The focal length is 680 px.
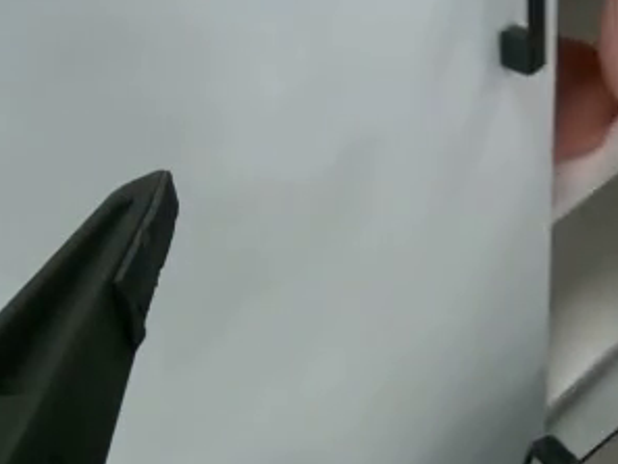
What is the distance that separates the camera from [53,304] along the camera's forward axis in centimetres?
10.1

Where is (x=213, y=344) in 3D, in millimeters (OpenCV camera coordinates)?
(-40, 49, 305)

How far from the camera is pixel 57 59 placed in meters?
0.21

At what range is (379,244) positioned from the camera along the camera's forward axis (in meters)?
0.34

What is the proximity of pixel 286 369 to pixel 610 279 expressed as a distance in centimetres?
51.9

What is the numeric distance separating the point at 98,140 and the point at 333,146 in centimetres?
9.9

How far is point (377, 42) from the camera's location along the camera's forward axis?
0.28 metres

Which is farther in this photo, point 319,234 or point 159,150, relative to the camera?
point 319,234

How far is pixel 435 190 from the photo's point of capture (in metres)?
0.35

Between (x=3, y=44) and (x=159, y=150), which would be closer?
(x=3, y=44)

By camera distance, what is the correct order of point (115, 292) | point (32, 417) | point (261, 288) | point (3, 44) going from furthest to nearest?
point (261, 288) > point (3, 44) > point (115, 292) > point (32, 417)

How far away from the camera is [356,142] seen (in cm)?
29.5

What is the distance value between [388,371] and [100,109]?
24.3cm

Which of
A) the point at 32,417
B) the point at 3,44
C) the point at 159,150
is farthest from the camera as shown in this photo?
the point at 159,150

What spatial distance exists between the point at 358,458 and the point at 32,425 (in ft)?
1.23

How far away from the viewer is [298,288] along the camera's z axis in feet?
1.05

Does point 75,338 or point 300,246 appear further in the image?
point 300,246

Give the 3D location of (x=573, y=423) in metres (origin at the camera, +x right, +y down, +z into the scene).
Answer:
(0.302, 0.219, 0.749)

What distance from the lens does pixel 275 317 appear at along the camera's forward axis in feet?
1.05

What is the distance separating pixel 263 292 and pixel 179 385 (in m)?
0.05

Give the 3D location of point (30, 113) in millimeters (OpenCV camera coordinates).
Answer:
(-80, -35, 211)

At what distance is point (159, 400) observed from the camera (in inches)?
11.89
